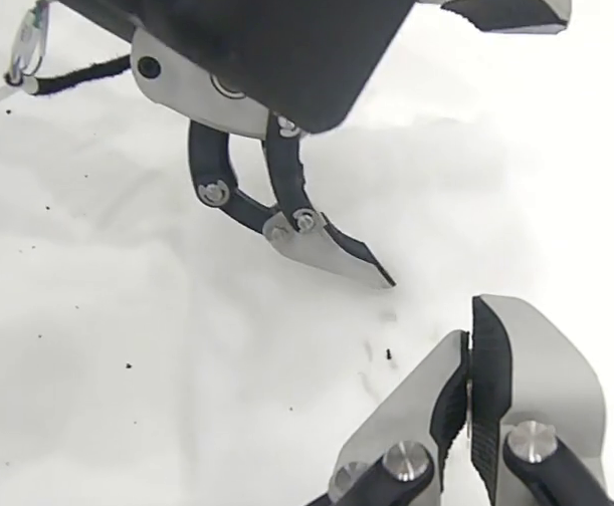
In three-dimensional space, how far apart are the point at [110, 91] and the point at [92, 48] (inches)? Answer: approximately 1.4 in
Please compute the straight-line distance between the point at [430, 304] and the point at [62, 161]. Measure in inches. Answer: approximately 7.4 in
Of the point at [430, 304] and the point at [110, 91], which has the smaller depth? Answer: the point at [430, 304]
What's the as-the-crow-flies distance from the point at [495, 98] to the point at [381, 6] (inches)? Answer: approximately 8.0 in
Which object has the greater depth, the point at [62, 161] or the point at [381, 6]? Answer: the point at [62, 161]
From the camera's point of view, which is nearer: the point at [495, 98] or the point at [92, 48]? Answer: the point at [495, 98]
If I'm looking through this camera, how far away is the point at [462, 51] (inches)? Answer: approximately 10.8 in
